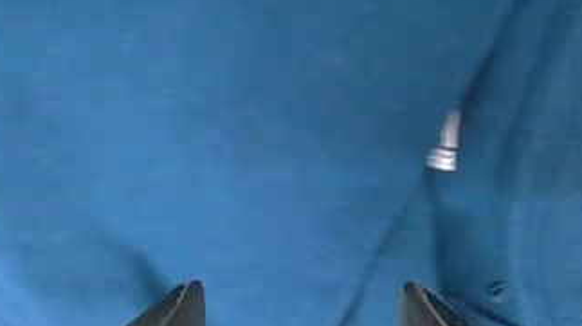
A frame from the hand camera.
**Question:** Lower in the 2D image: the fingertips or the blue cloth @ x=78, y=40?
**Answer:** the fingertips

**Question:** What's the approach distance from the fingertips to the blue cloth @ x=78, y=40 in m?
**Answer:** about 0.047 metres

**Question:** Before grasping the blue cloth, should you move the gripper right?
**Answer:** no

